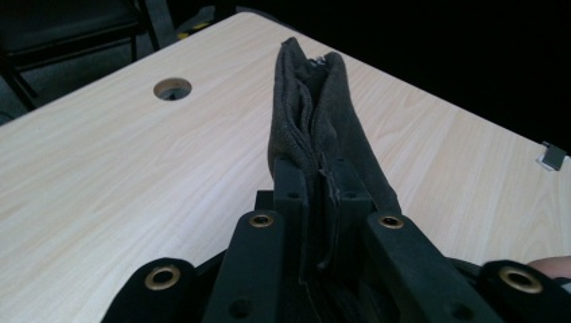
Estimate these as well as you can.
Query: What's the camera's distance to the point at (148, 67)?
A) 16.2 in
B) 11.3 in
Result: A
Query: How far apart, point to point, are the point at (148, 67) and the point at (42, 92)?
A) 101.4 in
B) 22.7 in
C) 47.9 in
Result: C
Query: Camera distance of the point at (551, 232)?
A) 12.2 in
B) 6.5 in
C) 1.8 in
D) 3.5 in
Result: A
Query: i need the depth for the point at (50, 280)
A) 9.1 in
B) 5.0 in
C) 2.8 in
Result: A
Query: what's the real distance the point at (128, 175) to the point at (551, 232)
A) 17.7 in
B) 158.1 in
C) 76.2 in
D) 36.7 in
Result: A
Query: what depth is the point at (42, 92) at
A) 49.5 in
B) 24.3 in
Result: A
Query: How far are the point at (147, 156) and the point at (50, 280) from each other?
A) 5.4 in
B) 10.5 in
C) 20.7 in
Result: A
